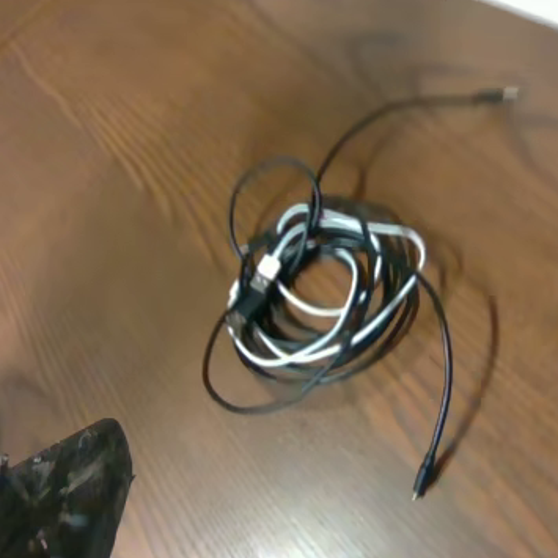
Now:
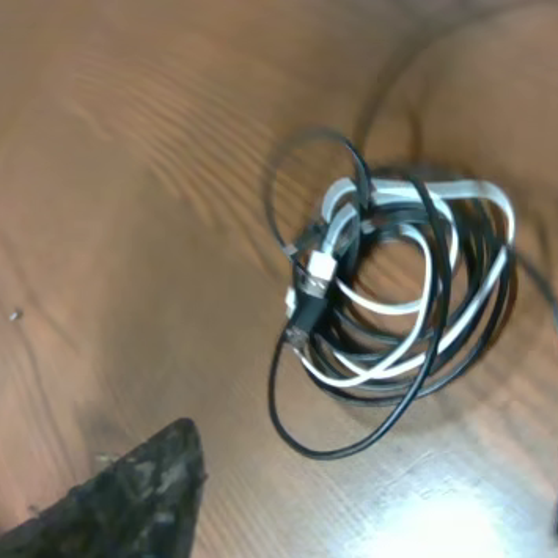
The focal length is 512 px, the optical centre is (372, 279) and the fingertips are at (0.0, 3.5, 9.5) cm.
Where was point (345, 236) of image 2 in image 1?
[291, 247]
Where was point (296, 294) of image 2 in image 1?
[240, 287]
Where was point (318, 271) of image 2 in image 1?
[265, 270]
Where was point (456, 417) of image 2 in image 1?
[354, 401]
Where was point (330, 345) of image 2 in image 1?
[262, 331]
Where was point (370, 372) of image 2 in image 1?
[290, 357]
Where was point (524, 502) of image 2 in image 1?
[396, 468]
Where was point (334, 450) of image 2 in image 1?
[252, 408]
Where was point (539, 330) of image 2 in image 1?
[429, 342]
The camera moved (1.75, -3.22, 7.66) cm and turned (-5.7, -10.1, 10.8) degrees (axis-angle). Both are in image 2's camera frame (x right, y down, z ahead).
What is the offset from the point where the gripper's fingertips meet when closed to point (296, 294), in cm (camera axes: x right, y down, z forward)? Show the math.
Match in image 1: (240, 287)
Lens distortion: small
Without the rotation = (240, 287) rotated by (5.7, 10.1, -10.8) degrees = (331, 252)
Shift in y = 252 − 294 = -42 px
Pixels from centre = 252 − 279 = -27 px
Depth = (focal length × move down − pixels from centre × move ahead) / shift = (512 × (-3.22) − (-27) × 7.66) / (-42) = (-1648.64 − (-206.82)) / (-42) = -1441.82 / (-42) = 34.3 cm
Right of the camera = (x − centre x) × depth / focal length = (296 − 372) × 34.3 / 512 = -5.1 cm
Down from the camera = (y − centre y) × depth / focal length = (294 − 279) × 34.3 / 512 = 1.0 cm
From the fingertips = (right, down, depth) − fingertips = (-5.1, 1.0, 34.3) − (0.0, 3.5, 9.5) = (-5.1, -2.5, 24.8) cm
Between the fingers? no
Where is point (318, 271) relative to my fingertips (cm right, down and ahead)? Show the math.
Match in image 1: (265, 270)
Lens distortion: small
Without the rotation = (265, 270) rotated by (5.7, 10.1, -10.8) degrees = (351, 231)
Shift in y = 231 − 271 = -40 px
Pixels from centre = 231 − 279 = -48 px
Depth = (focal length × move down − pixels from centre × move ahead) / shift = (512 × (-3.22) − (-48) × 7.66) / (-40) = (-1648.64 − (-367.68)) / (-40) = -1280.96 / (-40) = 32.0 cm
Right of the camera = (x − centre x) × depth / focal length = (318 − 372) × 32.0 / 512 = -3.4 cm
Down from the camera = (y − centre y) × depth / focal length = (271 − 279) × 32.0 / 512 = -0.5 cm
From the fingertips = (right, down, depth) − fingertips = (-3.4, -0.5, 32.0) − (0.0, 3.5, 9.5) = (-3.4, -4.0, 22.5) cm
Between the fingers? no
